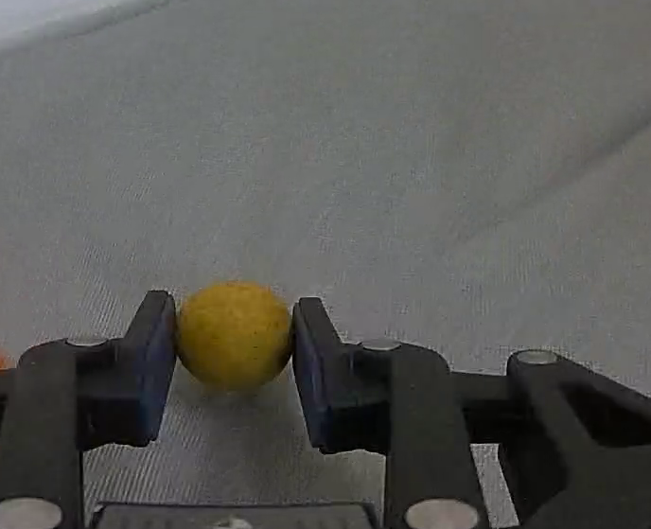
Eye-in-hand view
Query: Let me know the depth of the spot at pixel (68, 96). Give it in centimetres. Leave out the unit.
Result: 27.2
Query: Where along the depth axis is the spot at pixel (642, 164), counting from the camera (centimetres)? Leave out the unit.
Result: 27.3
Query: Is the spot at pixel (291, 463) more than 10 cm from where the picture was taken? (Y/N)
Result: Y
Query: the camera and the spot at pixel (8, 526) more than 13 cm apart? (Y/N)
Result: N
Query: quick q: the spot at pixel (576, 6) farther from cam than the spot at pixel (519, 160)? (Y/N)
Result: Y
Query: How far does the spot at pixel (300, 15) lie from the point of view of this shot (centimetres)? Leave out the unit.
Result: 34.2
